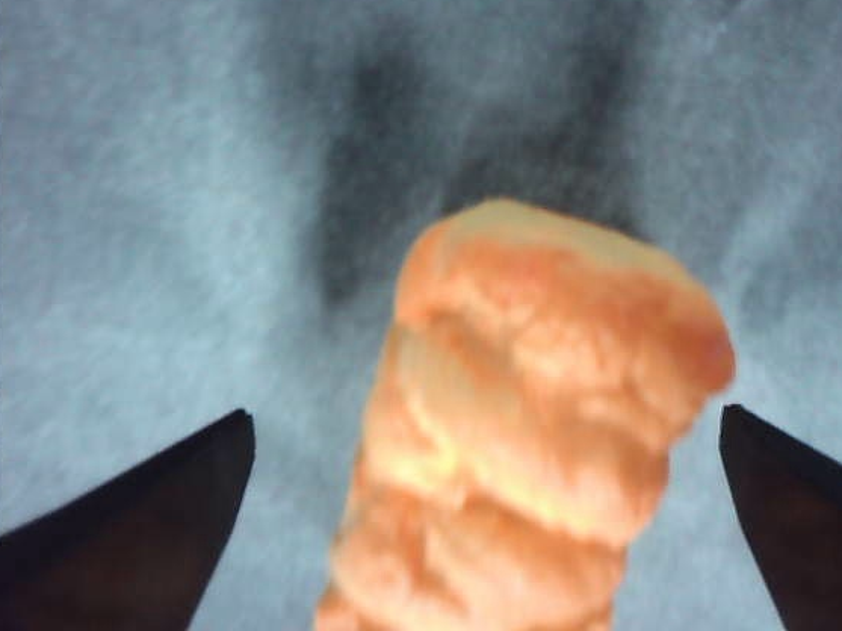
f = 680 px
Q1. How far from the camera would you say the orange-brown bread is? (in cm) Roughly is fine. Don't use digits.
A1. Ten centimetres

